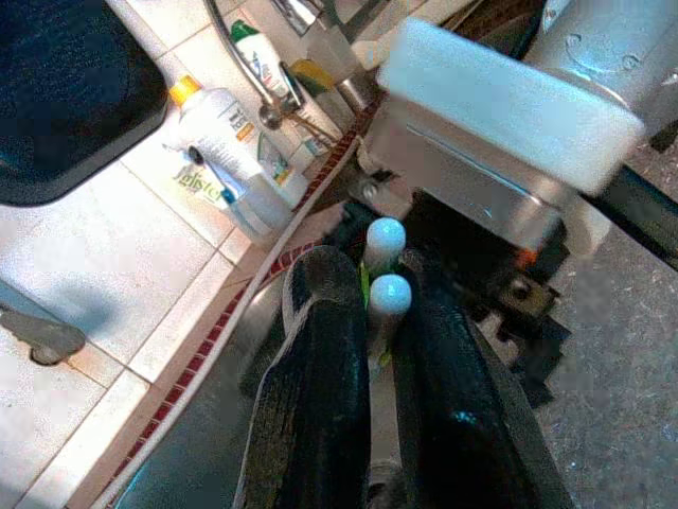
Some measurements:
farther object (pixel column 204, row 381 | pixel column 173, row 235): pixel column 173, row 235
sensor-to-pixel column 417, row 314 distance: 7.4 cm
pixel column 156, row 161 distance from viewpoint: 56.3 cm
